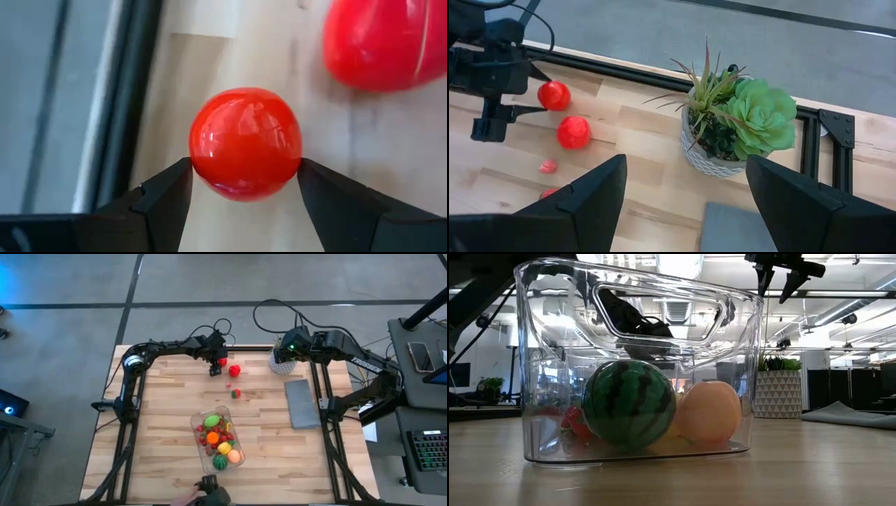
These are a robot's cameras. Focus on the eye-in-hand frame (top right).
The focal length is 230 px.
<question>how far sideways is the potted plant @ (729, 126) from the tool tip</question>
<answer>55 mm to the right.</answer>
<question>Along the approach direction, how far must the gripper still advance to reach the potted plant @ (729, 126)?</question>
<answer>About 143 mm.</answer>
